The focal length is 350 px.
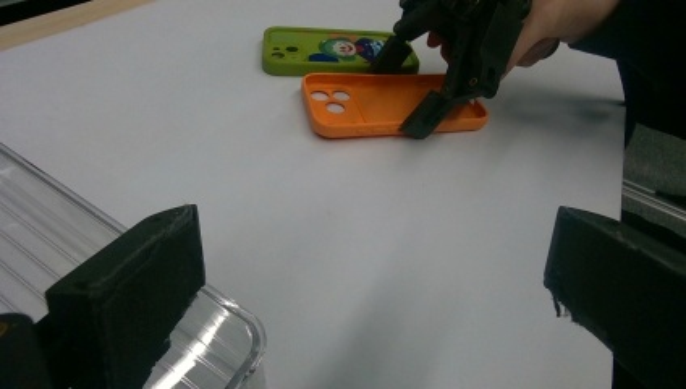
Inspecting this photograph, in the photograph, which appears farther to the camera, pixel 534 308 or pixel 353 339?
pixel 534 308

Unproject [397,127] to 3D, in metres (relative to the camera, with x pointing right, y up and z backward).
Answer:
(0.043, 0.053, -0.277)

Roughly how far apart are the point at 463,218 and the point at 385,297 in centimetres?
8.2

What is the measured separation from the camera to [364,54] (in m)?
0.346

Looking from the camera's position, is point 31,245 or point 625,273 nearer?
point 625,273

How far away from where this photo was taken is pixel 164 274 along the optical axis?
0.231ft

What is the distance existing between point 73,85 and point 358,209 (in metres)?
0.257

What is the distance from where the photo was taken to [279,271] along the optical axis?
0.646ft

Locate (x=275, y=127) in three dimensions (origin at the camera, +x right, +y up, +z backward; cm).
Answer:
(-5.3, 5.3, -27.5)

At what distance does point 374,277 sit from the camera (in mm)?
200

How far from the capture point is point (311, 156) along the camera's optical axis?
0.259 m

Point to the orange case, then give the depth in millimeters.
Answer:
[364, 101], 307 millimeters

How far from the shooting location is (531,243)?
9.01 inches

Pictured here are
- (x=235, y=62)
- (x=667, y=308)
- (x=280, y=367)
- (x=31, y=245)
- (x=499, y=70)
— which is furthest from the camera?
(x=235, y=62)

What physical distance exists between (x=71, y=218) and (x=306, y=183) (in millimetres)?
141

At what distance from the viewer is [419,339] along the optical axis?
0.181 metres

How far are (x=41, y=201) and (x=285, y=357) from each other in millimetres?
176

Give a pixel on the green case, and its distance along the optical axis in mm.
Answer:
(292, 49), 340 mm

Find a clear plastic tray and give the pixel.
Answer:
(49, 211)

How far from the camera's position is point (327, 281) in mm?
196
